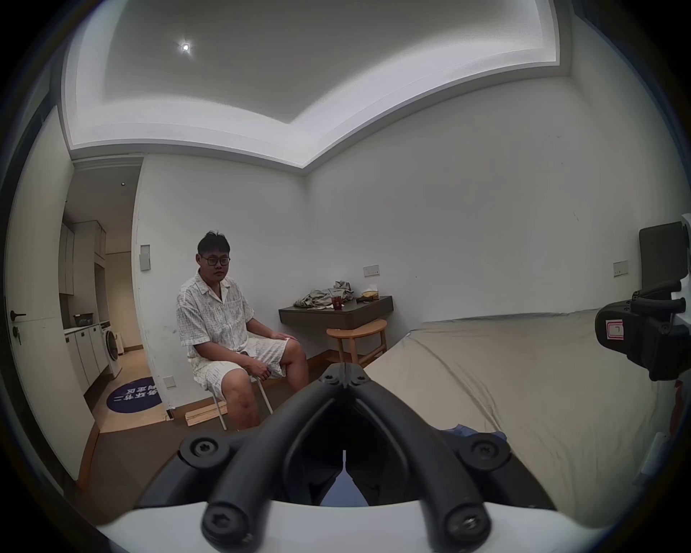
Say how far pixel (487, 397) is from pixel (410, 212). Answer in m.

~1.448 metres

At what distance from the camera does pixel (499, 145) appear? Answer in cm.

~102.4 centimetres

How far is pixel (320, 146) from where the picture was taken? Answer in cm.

~208.0 centimetres

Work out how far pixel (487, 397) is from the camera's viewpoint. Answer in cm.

~51.1 centimetres

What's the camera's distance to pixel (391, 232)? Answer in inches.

~68.6 inches

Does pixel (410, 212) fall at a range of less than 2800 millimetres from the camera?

Yes

